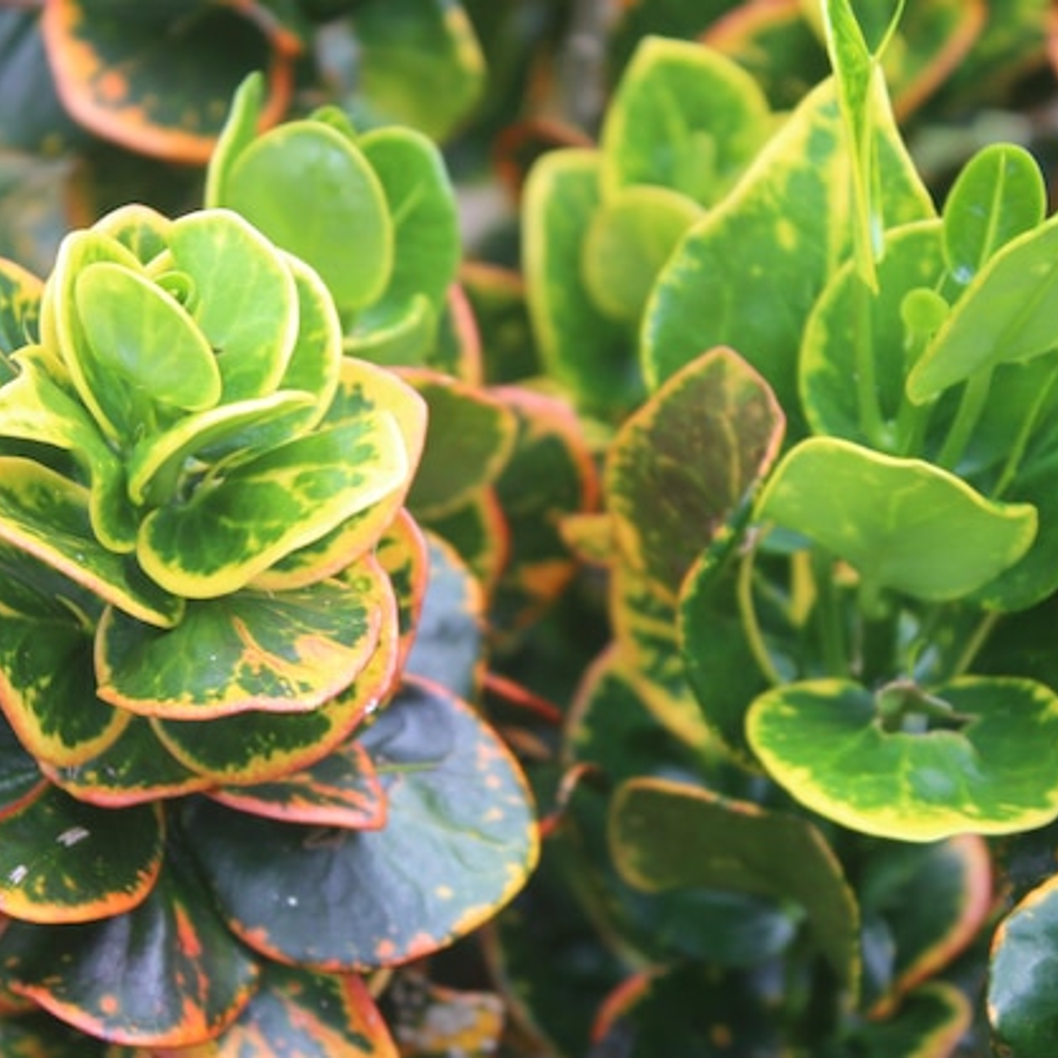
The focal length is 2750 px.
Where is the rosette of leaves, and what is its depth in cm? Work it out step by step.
Position in the image: (171, 655)
Edges: (110, 222), (224, 1051)
Apparent size = sqrt((224 - 110)**2 + (1051 - 222)**2) = 837 px
Actual size ~ 14.7 cm
Depth = focal length * actual size / apparent size = 2750 * 14.7 / 837 = 48.3 cm
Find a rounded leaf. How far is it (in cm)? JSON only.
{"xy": [917, 762], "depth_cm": 49.8}
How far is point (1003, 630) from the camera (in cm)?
53.6
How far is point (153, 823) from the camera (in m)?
0.507
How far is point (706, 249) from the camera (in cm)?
53.4
